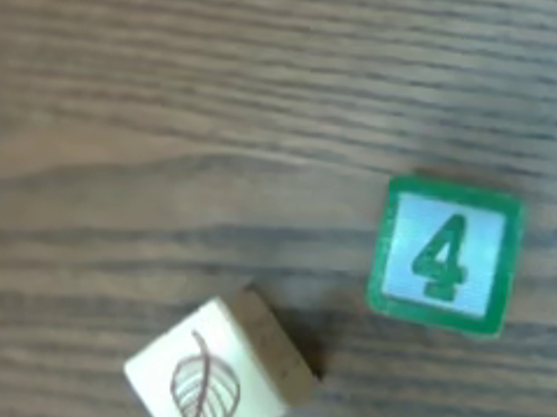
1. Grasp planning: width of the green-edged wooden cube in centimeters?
2.8 centimeters
